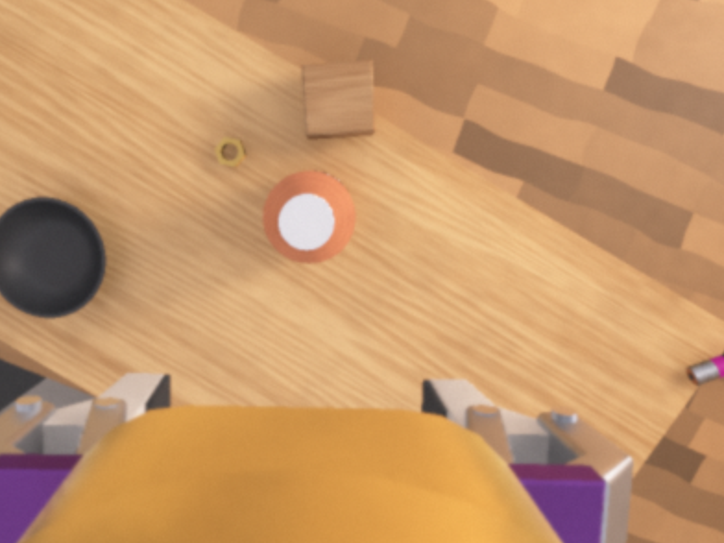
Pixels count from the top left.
How far away does the cube @ column 338, row 98 sit from the point where this was shot, in inches? Reply in plain English.
Along the camera's viewing axis, the cube @ column 338, row 98 is 15.8 inches out.
Could you estimate how far the bowl @ column 47, row 257 is from the camera, in inches? Reply in plain English.
The distance from the camera to the bowl @ column 47, row 257 is 17.7 inches.
Find the depth of the nut @ column 220, row 152. Answer in inches. Reply in plain English.
Along the camera's viewing axis, the nut @ column 220, row 152 is 17.2 inches out.
Give me the range from the camera to the bottle @ column 309, row 217. Answer in inches. Reply in plain English.
From where the picture was taken, the bottle @ column 309, row 217 is about 13.3 inches away.
Could you estimate how far the point at column 202, row 379 is from the camera, in inches? Reply in plain English.
The camera is separated from the point at column 202, row 379 by 18.6 inches.
So how far is the bottle @ column 309, row 217 from the bowl @ column 47, row 257, in inches? Reply in plain English.
The bottle @ column 309, row 217 and the bowl @ column 47, row 257 are 9.2 inches apart.
